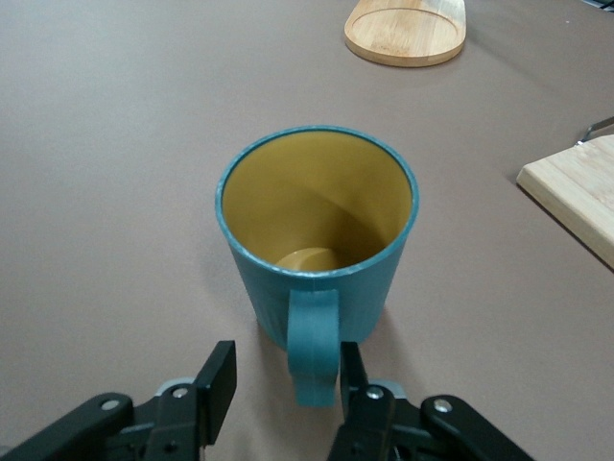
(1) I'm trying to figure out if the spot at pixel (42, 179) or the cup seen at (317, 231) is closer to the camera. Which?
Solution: Of the spot at pixel (42, 179) and the cup seen at (317, 231), the camera is closer to the cup seen at (317, 231).
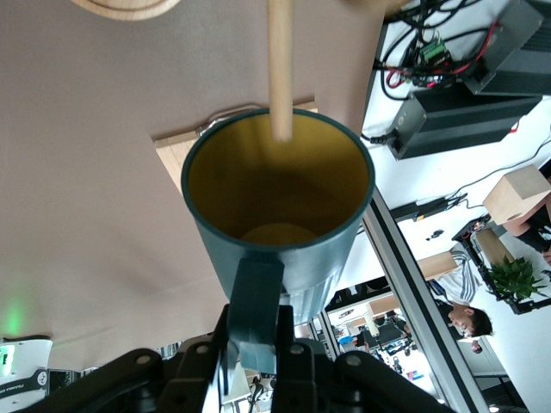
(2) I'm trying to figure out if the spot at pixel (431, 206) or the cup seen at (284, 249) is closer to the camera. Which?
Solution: Of the spot at pixel (431, 206) and the cup seen at (284, 249), the camera is closer to the cup seen at (284, 249).
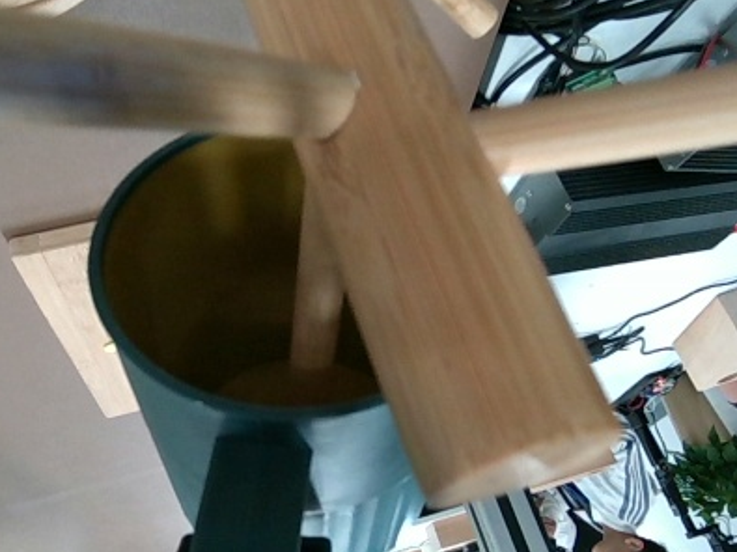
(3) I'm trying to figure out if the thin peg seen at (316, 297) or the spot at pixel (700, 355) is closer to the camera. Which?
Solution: Of the thin peg seen at (316, 297) and the spot at pixel (700, 355), the camera is closer to the thin peg seen at (316, 297).
